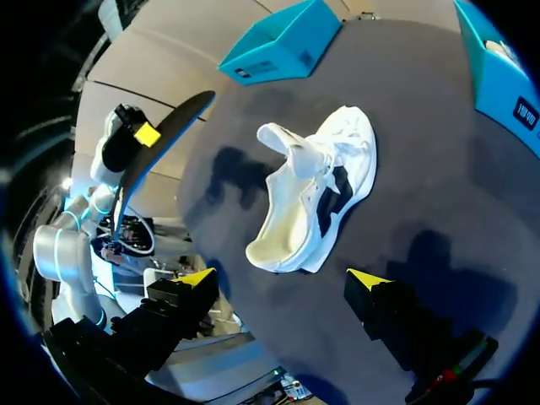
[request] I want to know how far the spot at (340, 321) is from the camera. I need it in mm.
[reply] 243
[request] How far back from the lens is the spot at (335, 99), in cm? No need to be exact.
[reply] 32
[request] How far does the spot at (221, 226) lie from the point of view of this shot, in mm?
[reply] 497
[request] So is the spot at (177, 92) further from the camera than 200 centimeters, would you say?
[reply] no
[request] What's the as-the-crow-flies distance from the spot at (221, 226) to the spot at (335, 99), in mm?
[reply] 445
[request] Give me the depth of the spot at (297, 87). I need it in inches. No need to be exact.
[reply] 16
